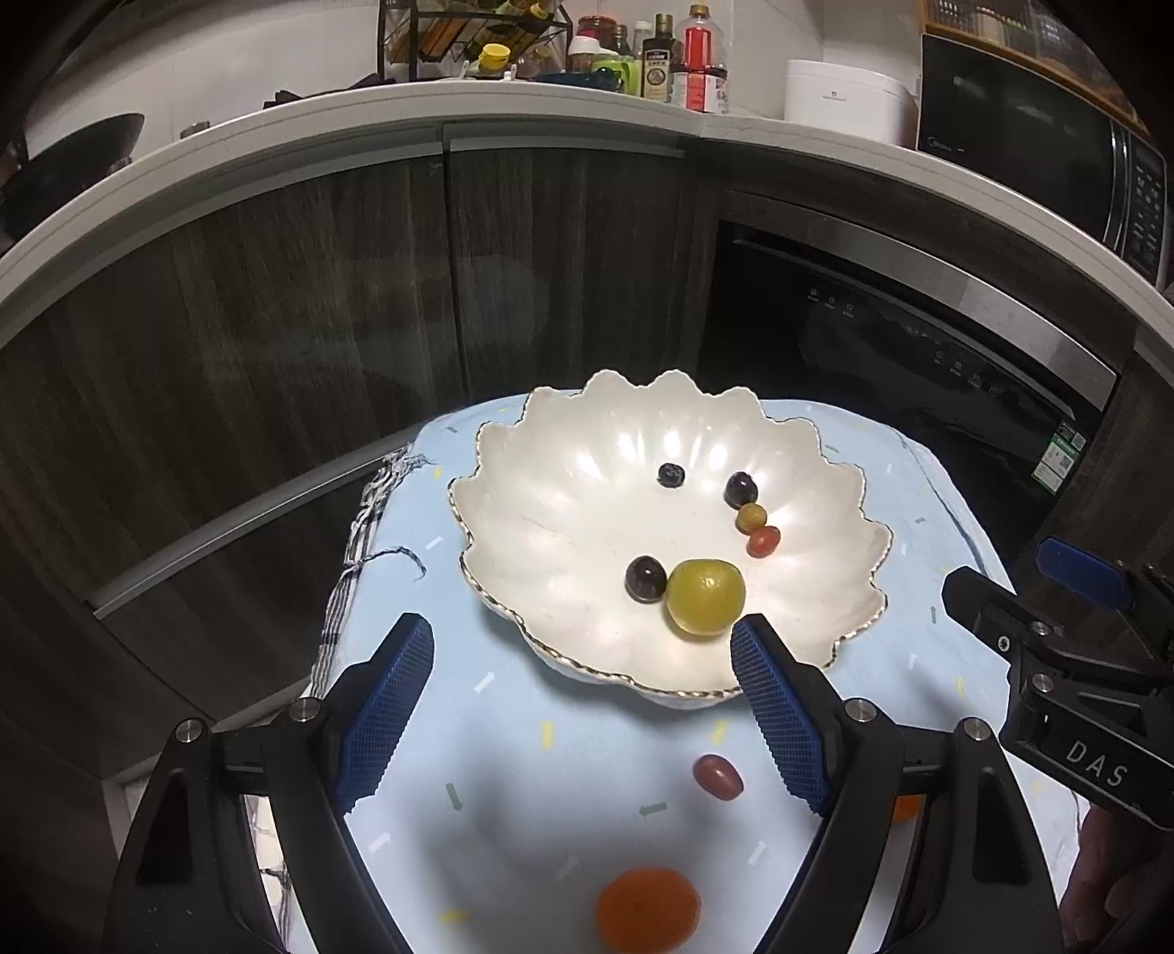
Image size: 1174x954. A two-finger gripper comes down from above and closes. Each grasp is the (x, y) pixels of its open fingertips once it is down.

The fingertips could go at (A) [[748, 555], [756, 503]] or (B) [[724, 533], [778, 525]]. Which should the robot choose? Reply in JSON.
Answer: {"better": "B", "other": "blocked"}

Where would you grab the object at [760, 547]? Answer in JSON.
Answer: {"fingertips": [[730, 539], [783, 532]]}

